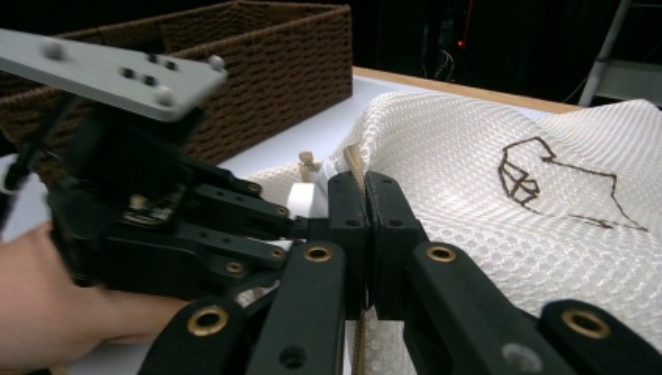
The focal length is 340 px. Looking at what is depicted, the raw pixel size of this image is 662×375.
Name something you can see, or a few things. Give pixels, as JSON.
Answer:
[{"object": "mesh bag", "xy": [486, 178]}]

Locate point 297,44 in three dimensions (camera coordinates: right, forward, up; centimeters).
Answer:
(-3.7, 39.0, 16.6)

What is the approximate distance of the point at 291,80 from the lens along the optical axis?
1.324ft

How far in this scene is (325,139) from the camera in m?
0.398

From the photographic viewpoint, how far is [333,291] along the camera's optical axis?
6.1 centimetres

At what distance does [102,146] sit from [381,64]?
1709 mm

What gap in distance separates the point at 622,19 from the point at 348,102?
1312 mm

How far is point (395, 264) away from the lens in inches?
3.01

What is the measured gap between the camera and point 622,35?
4.066 ft

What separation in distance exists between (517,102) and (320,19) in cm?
27.7

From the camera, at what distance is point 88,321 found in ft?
0.465

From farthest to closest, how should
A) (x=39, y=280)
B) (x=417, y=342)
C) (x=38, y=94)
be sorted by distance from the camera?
1. (x=38, y=94)
2. (x=39, y=280)
3. (x=417, y=342)

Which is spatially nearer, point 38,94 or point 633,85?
point 38,94

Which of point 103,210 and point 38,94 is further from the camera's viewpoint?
point 38,94

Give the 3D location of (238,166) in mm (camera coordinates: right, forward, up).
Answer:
(-99, 368, 24)

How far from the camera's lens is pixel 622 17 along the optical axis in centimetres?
118.4

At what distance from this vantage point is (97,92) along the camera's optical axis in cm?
10.4

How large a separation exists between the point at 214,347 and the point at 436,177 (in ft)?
0.535
